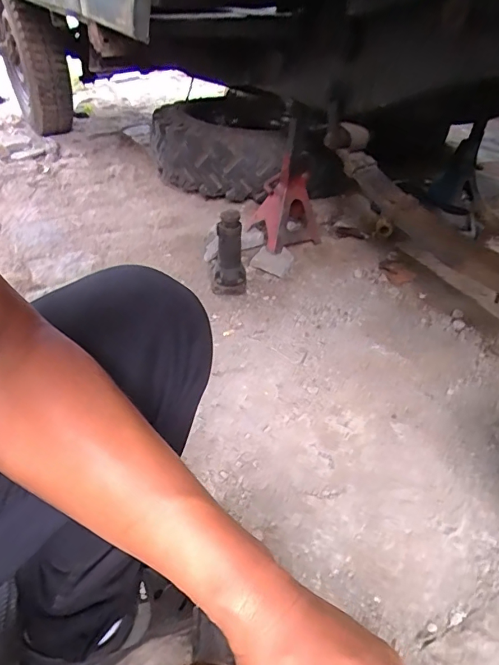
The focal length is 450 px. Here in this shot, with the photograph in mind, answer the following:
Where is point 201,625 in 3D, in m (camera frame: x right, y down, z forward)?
(-0.052, 0.321, 0.491)

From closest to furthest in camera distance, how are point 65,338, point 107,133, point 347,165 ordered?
1. point 65,338
2. point 347,165
3. point 107,133

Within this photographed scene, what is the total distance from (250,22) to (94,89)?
1512mm

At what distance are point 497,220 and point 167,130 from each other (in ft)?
3.345

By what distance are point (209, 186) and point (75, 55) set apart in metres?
0.905

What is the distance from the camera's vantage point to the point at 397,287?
3.514ft

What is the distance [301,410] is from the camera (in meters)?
0.830

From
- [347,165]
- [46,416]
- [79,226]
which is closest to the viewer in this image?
[46,416]

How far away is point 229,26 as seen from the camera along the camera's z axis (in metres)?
0.925

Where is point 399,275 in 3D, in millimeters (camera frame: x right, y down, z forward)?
(373, -143, 1115)

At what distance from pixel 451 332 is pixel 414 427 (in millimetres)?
279

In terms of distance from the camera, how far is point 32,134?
1.694 meters

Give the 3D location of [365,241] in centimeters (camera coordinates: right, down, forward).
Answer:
(31.7, -24.8, 122.8)

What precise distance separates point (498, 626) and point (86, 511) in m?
0.555

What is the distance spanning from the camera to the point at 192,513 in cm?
25.2

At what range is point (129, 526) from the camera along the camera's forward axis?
251 mm

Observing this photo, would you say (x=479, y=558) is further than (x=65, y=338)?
Yes

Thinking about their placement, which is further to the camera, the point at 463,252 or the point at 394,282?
the point at 394,282

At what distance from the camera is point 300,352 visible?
92.7cm

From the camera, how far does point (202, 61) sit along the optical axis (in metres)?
0.944

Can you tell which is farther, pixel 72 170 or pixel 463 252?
pixel 72 170

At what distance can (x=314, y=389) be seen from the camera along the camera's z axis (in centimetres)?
85.6

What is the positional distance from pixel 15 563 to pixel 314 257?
3.360ft
